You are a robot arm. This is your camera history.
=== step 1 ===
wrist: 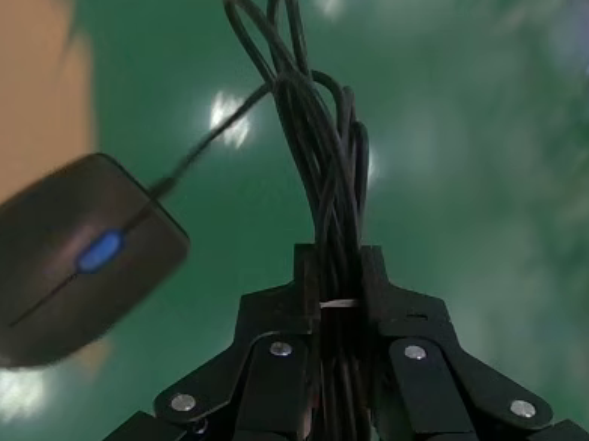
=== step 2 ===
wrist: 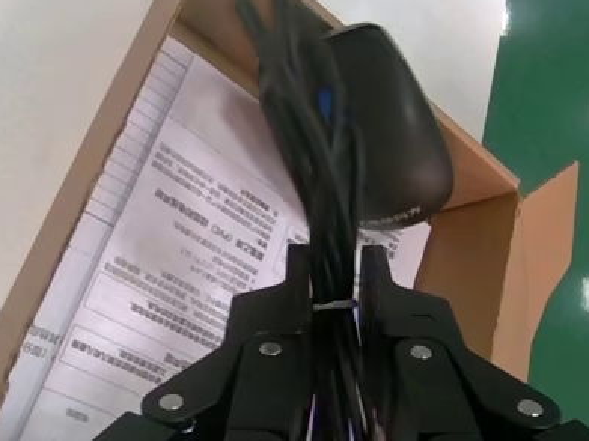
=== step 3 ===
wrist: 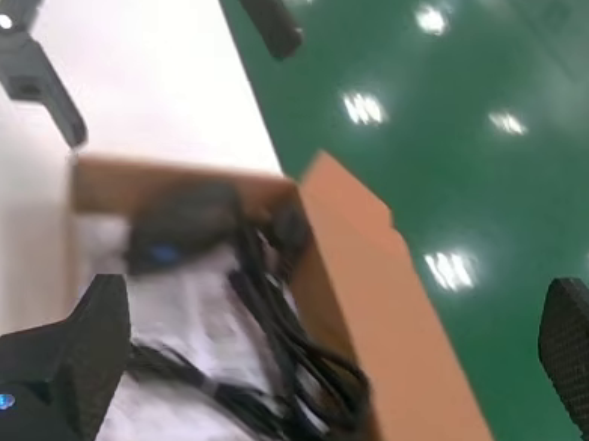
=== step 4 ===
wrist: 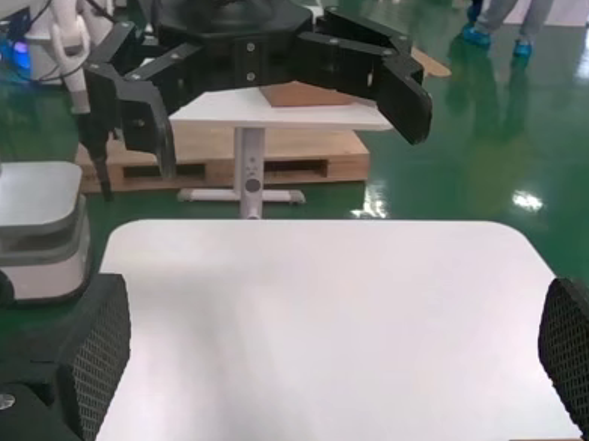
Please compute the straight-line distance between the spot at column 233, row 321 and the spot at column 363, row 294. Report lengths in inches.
About 6.3 inches.
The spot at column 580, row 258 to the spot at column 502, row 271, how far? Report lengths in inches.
About 65.6 inches.
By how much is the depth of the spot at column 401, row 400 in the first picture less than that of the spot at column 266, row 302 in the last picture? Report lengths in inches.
26.8 inches.
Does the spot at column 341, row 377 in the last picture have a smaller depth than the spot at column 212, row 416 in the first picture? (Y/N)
N.
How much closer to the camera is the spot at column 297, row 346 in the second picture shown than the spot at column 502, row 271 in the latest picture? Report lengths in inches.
27.9 inches.
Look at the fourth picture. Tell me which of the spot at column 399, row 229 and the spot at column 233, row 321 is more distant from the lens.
The spot at column 399, row 229.
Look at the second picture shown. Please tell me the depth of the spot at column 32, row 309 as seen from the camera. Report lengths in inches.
About 7.5 inches.
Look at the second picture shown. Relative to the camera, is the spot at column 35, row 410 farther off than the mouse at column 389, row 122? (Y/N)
N.
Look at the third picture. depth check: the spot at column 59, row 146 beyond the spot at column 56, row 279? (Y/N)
Y.
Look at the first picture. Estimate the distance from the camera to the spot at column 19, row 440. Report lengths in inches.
About 15.5 inches.
